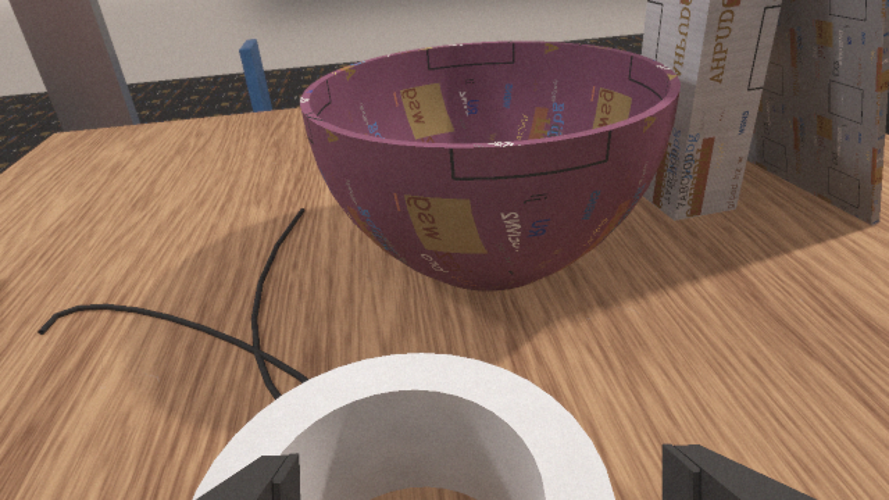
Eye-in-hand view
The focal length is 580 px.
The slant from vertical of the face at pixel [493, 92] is 14 degrees.
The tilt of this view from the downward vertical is 59 degrees.
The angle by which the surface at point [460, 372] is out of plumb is 90 degrees.
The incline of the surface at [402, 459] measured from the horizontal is 90 degrees.
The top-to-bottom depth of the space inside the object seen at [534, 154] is 9.3 centimeters.
